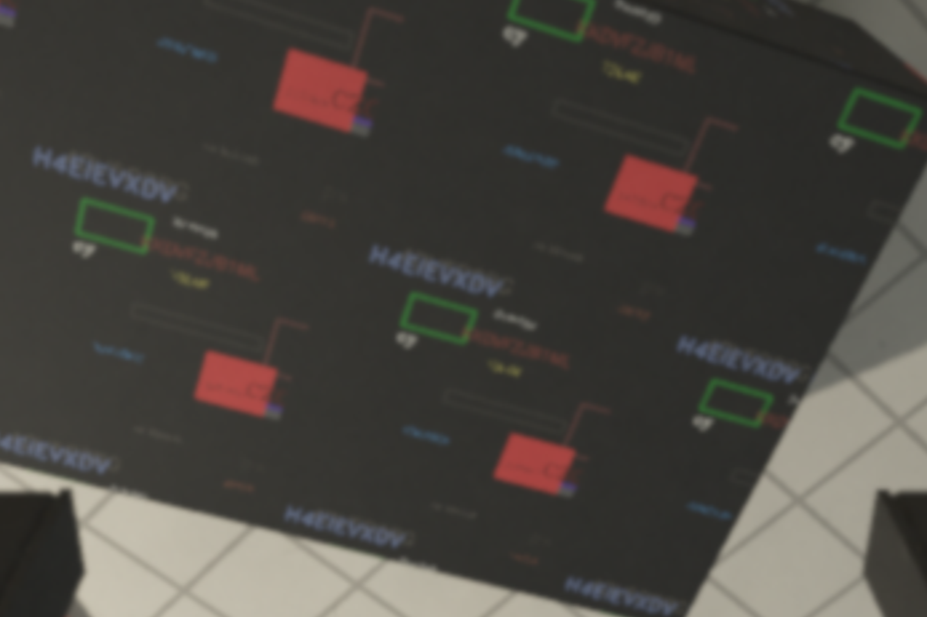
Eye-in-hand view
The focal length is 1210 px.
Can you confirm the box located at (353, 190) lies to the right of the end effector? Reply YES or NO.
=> NO
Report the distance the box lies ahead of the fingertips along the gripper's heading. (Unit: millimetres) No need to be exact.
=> I'd say 77 millimetres.
